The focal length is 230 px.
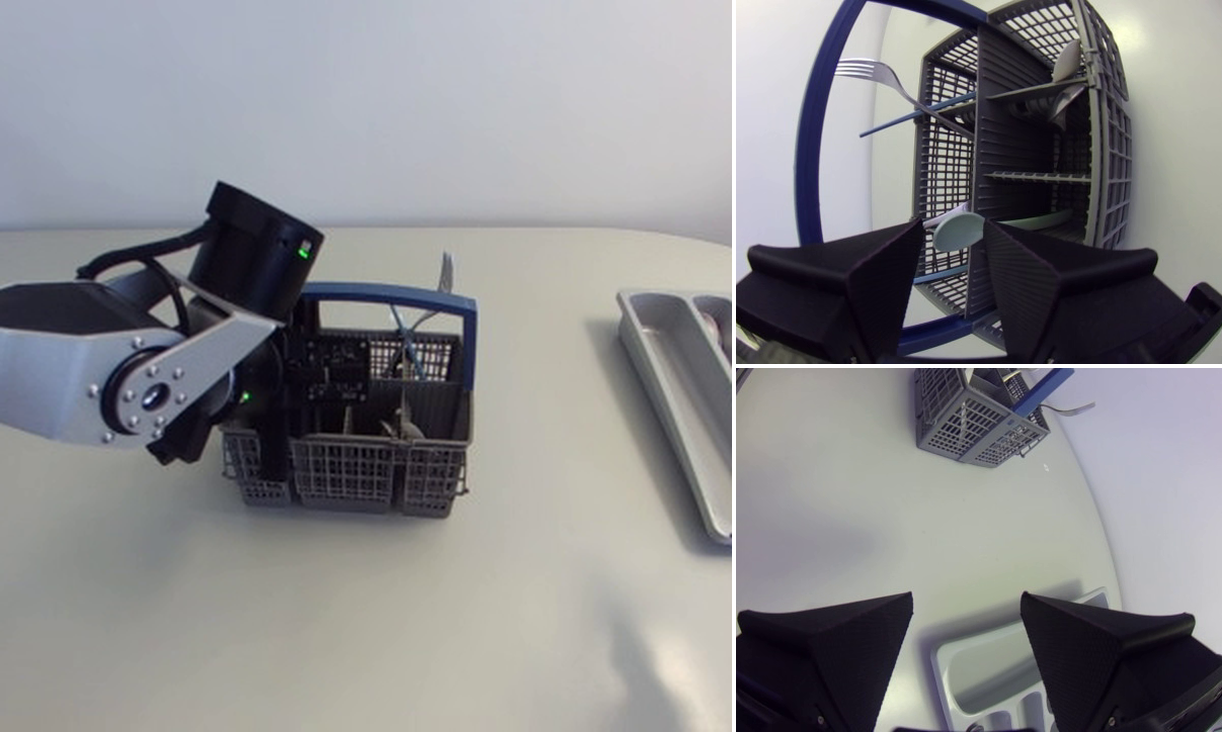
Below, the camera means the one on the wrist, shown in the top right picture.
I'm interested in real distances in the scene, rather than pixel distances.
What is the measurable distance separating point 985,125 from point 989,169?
28mm

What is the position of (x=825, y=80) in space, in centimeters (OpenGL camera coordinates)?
(-5.7, 3.8, -6.6)

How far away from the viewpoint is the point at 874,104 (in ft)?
1.97

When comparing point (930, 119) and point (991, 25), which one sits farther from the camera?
point (930, 119)

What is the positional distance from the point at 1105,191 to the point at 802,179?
0.12m

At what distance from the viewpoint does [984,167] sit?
5.69 inches

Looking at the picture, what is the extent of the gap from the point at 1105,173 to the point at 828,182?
61.2 centimetres

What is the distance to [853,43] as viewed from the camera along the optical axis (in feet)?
1.75

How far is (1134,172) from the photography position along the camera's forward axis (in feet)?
0.56

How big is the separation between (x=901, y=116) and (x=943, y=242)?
406 mm

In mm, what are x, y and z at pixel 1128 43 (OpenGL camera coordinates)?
(150, 128, -156)

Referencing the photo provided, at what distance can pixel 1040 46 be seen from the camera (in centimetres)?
15.9

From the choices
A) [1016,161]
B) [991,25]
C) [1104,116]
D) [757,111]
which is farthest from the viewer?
[757,111]

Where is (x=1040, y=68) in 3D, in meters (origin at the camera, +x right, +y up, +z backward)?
(0.054, 0.094, -0.171)

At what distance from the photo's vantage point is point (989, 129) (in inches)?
5.65

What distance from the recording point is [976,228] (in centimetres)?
13.3

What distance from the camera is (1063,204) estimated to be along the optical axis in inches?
8.17

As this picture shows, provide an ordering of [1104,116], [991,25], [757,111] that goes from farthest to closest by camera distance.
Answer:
[757,111], [991,25], [1104,116]

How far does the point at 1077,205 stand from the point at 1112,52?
13.2 centimetres

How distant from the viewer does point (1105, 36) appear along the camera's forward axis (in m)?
0.11

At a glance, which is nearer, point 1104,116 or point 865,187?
point 1104,116

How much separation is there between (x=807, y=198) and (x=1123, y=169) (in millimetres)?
161

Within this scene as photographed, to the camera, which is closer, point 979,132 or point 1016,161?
point 979,132
